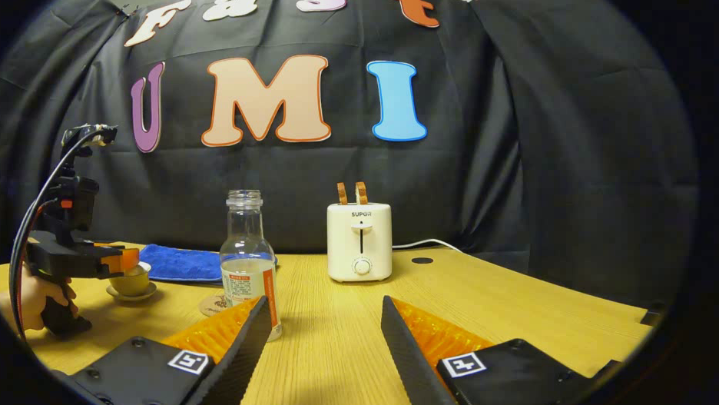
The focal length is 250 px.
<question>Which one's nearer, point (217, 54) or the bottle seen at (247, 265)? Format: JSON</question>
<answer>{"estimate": "bottle seen at (247, 265)"}</answer>
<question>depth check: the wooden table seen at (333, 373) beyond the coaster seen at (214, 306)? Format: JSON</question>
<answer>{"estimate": false}</answer>
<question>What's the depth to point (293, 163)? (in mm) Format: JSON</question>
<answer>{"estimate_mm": 650}</answer>
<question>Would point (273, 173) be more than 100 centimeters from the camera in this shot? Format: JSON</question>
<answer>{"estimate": false}</answer>
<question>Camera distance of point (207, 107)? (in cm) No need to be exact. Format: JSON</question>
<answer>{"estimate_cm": 59}</answer>
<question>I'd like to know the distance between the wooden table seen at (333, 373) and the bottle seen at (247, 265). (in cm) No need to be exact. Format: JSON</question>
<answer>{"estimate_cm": 16}</answer>
